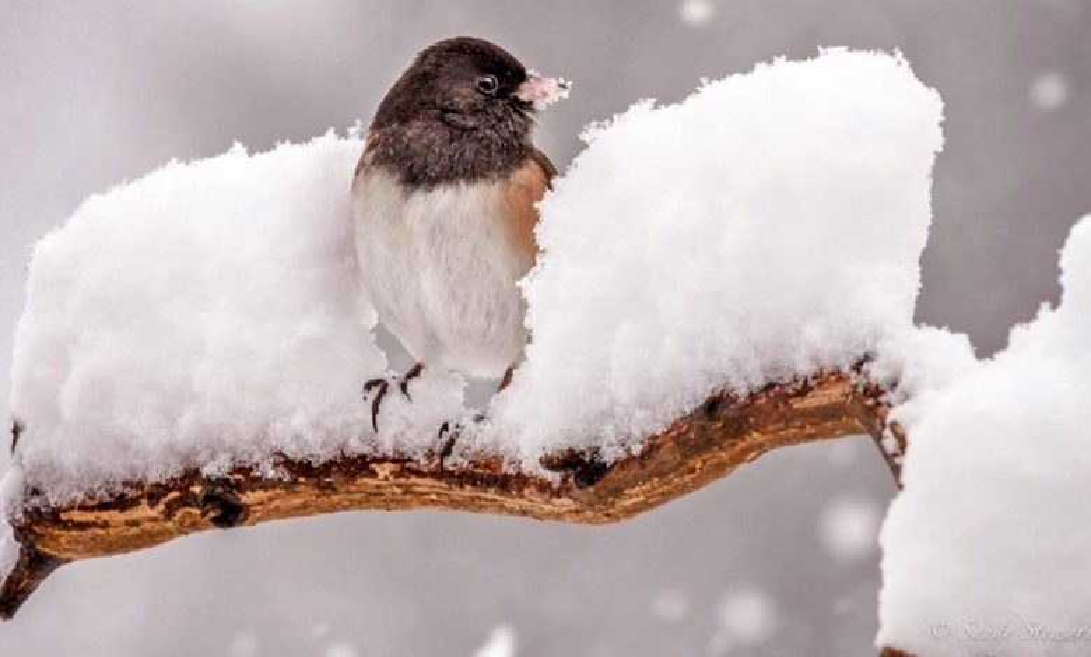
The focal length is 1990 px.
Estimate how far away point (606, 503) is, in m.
0.455
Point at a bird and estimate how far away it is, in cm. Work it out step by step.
Location: (453, 210)
Edges: (378, 428), (467, 37)
Size in pixels = sqrt((467 - 378)^2 + (428 - 37)^2) = 401 px
True size ≈ 10.7 cm
Distance from the camera = focal length * true size / size in pixels = 1990 * 10.7 / 401 = 53.1 cm
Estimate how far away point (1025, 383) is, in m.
0.370
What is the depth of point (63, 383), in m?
0.490
